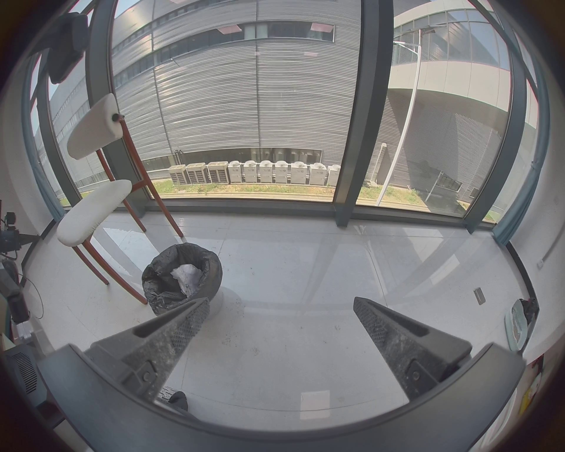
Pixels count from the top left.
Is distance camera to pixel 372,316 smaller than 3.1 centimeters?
nope
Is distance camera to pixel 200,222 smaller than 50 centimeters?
nope
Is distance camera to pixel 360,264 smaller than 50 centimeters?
nope
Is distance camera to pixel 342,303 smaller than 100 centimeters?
yep
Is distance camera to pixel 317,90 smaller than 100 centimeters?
yep
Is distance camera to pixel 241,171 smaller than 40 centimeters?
nope
